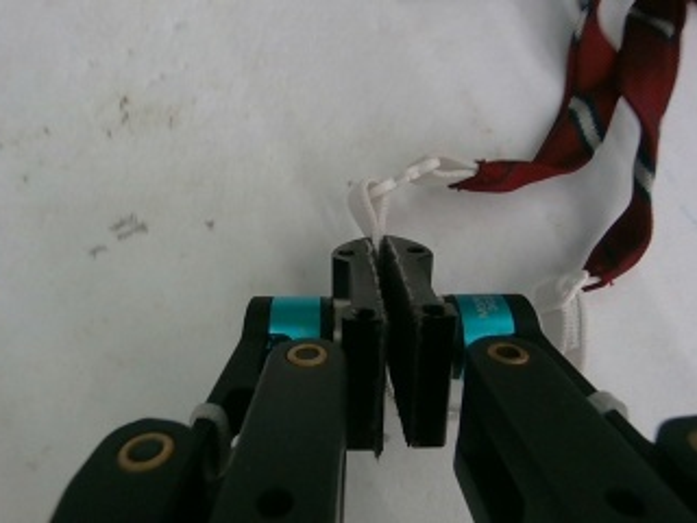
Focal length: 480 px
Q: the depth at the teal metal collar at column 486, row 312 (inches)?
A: Approx. 3.2 in.
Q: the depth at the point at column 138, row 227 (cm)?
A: Approx. 12.1 cm.
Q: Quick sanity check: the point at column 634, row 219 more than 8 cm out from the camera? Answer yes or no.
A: Yes.
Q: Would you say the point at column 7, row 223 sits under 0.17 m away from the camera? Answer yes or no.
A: Yes.
